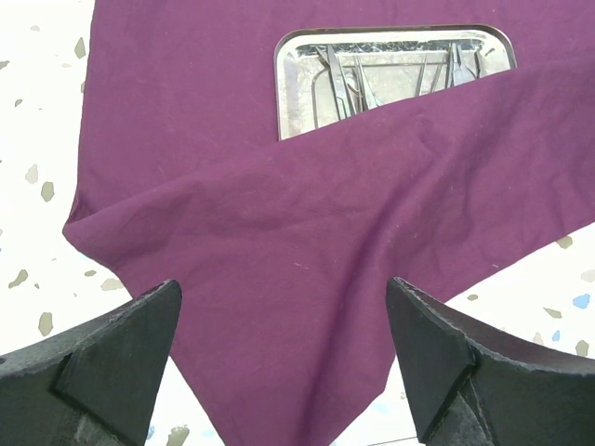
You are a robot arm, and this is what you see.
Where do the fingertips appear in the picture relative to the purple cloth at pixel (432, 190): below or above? The fingertips appear below the purple cloth at pixel (432, 190) in the picture.
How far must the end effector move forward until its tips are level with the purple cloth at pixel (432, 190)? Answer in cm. About 16.9 cm along the axis.
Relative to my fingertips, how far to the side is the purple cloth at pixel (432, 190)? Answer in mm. Roughly 130 mm to the right.
